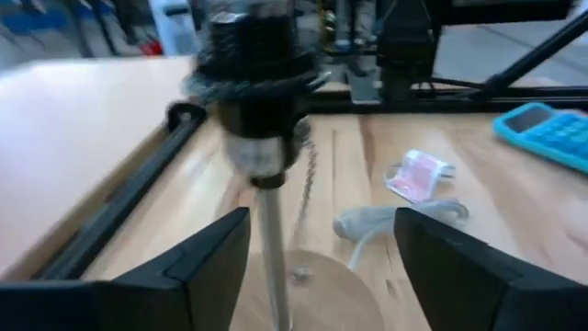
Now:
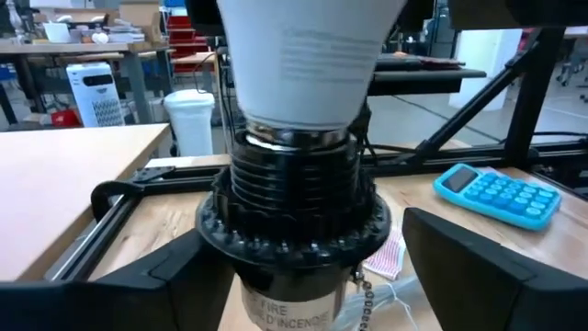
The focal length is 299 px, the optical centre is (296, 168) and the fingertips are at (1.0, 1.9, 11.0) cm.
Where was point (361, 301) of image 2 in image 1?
[381, 217]
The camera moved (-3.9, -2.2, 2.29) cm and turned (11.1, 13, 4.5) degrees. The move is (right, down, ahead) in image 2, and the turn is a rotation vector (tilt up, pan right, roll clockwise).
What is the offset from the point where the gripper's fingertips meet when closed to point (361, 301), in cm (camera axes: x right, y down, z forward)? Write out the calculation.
Same point in image 1: (381, 217)
Lens distortion: small
Corrected for the turn = (381, 217) rotated by (-11.1, -13, -4.5) degrees = (319, 272)
Disparity in x = 319 - 361 = -42 px
Pixels from centre = 319 - 296 = 23 px
Depth = (focal length * move right - pixels from centre * move ahead) / disparity = (299 * (-3.9) - 23 * 2.29) / (-42) = (-1166.1 - 52.67) / (-42) = -1218.77 / (-42) = 29.0 cm
Right of the camera = (x - centre x) * depth / focal length = (361 - 296) * 29.0 / 299 = 6.3 cm
Down from the camera = (y - centre y) * depth / focal length = (301 - 168) * 29.0 / 299 = 12.9 cm
From the fingertips = (right, down, depth) - fingertips = (6.3, 12.9, 29.0) - (1.0, 1.9, 11.0) = (5.3, 11.0, 18.0) cm
If I closed now, would that point be between the fingertips? no
